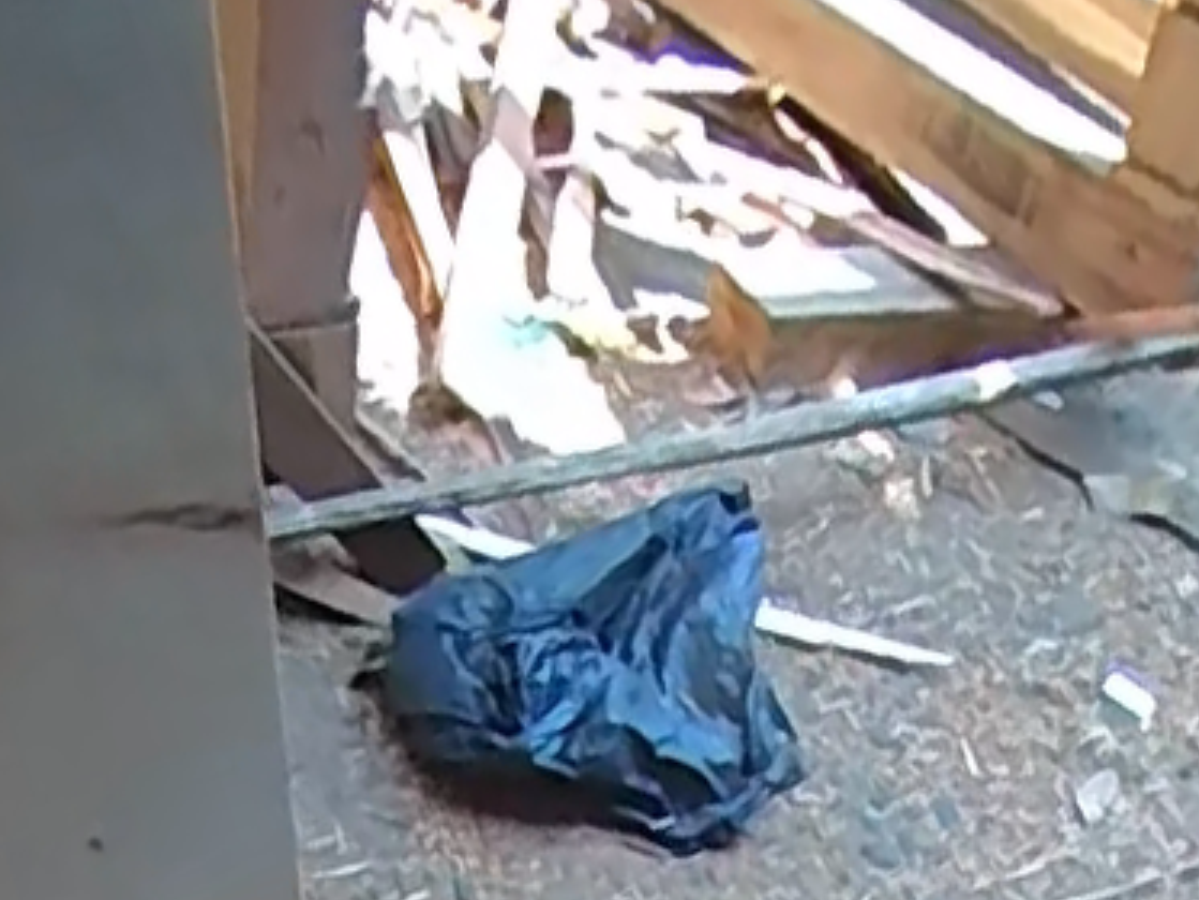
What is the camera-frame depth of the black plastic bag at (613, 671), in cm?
100.4
